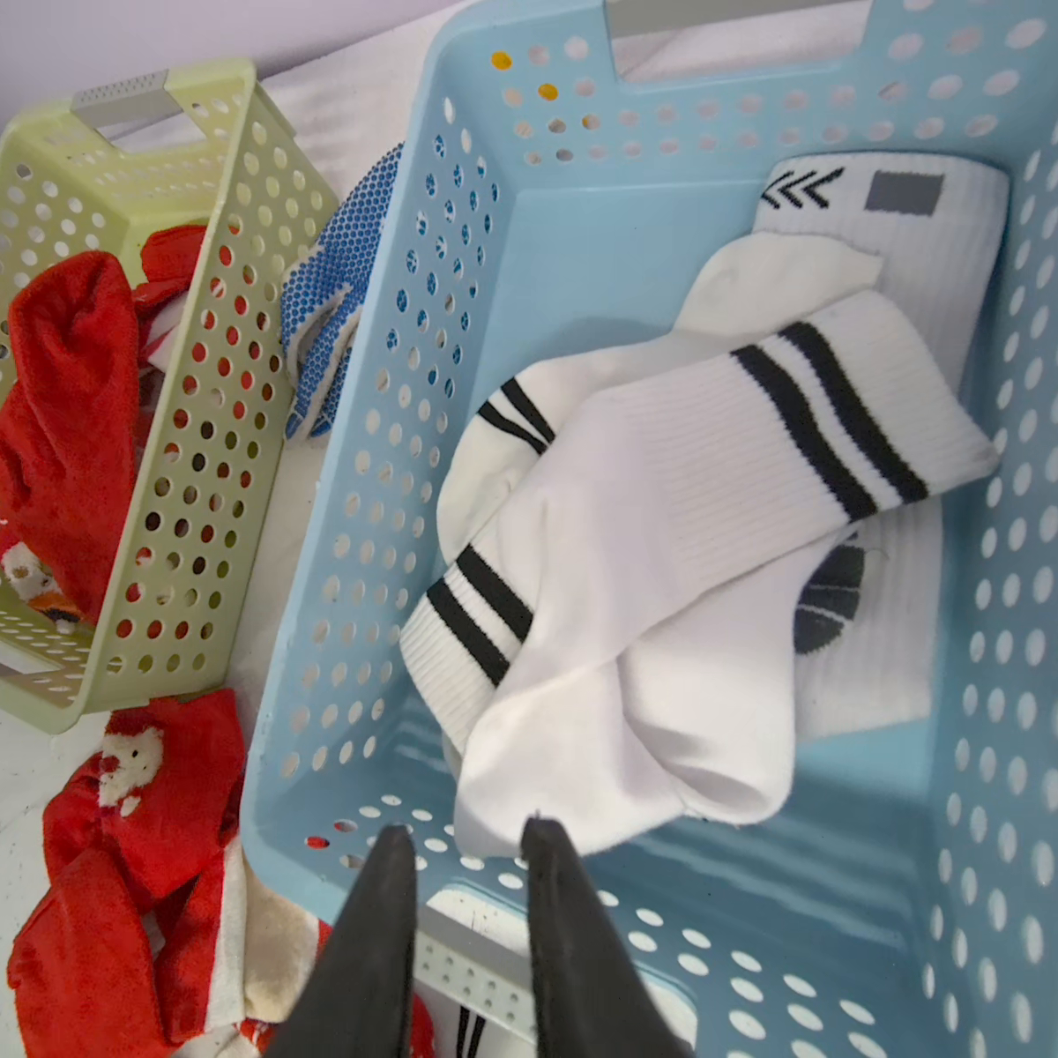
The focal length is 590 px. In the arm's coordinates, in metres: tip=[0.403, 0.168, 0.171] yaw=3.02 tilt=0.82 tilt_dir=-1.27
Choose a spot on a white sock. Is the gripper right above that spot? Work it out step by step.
White sock: pixel (706, 468)
Spot straight below the gripper: (584, 784)
Gap right in the picture ≈ 0.040 m
Gap up in the picture ≈ 0.088 m
Picture right, in the arm's axes = (cos(yaw), sin(yaw)) = (cos(3.02), sin(3.02)) = (-0.993, 0.121)
Picture up, in the arm's axes = (-sin(yaw), cos(yaw)) = (-0.121, -0.993)
Move = gap right × picture right + gap up × picture up = 0.040 × (-0.993, 0.121) + 0.088 × (-0.121, -0.993) = (-0.050, -0.083) m
Target = tip + move = (0.403, 0.168) + (-0.050, -0.083) = (0.353, 0.085) m
Distance to move = √((-0.050)² + (-0.083)²) = 0.097 m
Lined up (within 0.02 m)? 0.097 ≥ 0.02, so no
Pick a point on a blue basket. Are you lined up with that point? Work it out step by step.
Blue basket: pixel (900, 920)
Spot straight below the gripper: (584, 784)
Gap right in the picture ≈ 0.083 m
Gap up in the picture ≈ -0.040 m
Picture right, in the arm's axes = (cos(yaw), sin(yaw)) = (cos(3.02), sin(3.02)) = (-0.993, 0.121)
Picture up, in the arm's axes = (-sin(yaw), cos(yaw)) = (-0.121, -0.993)
Move = gap right × picture right + gap up × picture up = 0.083 × (-0.993, 0.121) + (-0.040) × (-0.121, -0.993) = (-0.078, 0.050) m
Target = tip + move = (0.403, 0.168) + (-0.078, 0.050) = (0.325, 0.218) m
Distance to move = √((-0.078)² + 0.050²) = 0.093 m
Lined up (within 0.02 m)? 0.093 ≥ 0.02, so no
